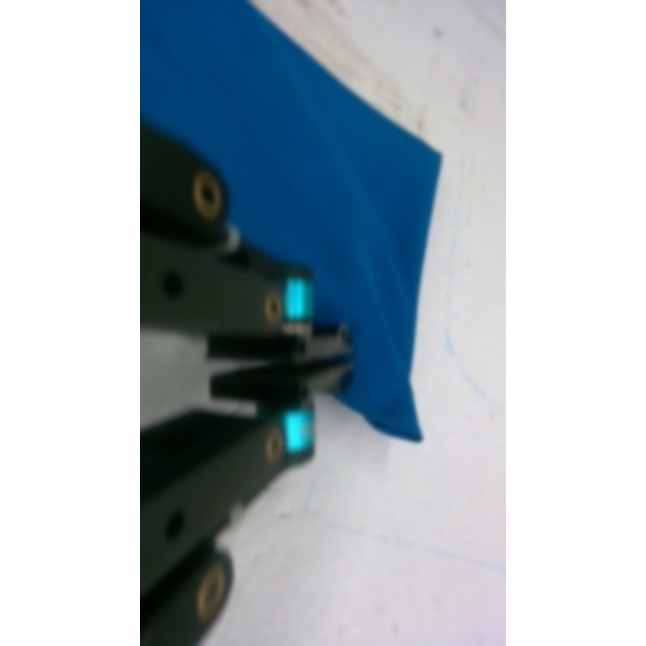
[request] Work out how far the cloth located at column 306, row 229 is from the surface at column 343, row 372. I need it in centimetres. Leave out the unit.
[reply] 5.7
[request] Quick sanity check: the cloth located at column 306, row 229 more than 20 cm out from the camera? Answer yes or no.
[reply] No
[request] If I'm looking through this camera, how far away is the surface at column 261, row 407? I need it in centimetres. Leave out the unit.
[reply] 8.0
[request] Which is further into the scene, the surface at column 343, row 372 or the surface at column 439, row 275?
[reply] surface at column 439, row 275
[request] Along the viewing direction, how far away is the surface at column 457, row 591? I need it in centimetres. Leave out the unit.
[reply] 12.7
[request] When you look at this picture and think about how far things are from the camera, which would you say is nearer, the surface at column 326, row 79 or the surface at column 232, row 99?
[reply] surface at column 232, row 99
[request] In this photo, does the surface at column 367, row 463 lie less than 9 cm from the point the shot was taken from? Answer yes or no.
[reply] No
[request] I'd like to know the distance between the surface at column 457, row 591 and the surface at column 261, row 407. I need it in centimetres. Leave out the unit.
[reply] 11.7
